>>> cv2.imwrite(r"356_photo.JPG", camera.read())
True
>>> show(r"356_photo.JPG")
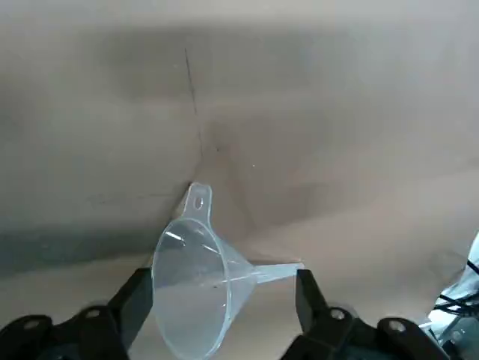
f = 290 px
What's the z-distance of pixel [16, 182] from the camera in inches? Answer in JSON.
{"estimate_in": 6.5}

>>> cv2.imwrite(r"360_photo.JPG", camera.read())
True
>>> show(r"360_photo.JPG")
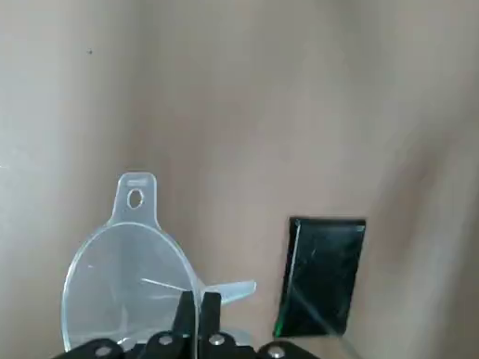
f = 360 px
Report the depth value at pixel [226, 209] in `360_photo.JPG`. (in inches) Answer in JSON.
{"estimate_in": 21.0}

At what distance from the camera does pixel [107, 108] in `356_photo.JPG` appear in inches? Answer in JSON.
{"estimate_in": 6.2}

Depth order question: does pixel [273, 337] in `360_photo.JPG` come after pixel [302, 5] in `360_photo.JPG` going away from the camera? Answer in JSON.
{"estimate": true}

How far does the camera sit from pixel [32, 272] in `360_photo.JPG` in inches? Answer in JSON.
{"estimate_in": 18.5}

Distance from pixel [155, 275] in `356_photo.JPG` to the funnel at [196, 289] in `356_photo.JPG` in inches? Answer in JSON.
{"estimate_in": 1.2}

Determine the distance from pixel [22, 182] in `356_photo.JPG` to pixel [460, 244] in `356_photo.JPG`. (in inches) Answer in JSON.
{"estimate_in": 16.5}

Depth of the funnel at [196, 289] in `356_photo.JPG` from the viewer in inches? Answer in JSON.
{"estimate_in": 8.2}

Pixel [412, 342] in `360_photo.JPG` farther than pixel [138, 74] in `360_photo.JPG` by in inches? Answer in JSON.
{"estimate_in": 8.7}

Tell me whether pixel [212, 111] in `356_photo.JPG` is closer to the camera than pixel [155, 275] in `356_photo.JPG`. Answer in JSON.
{"estimate": true}

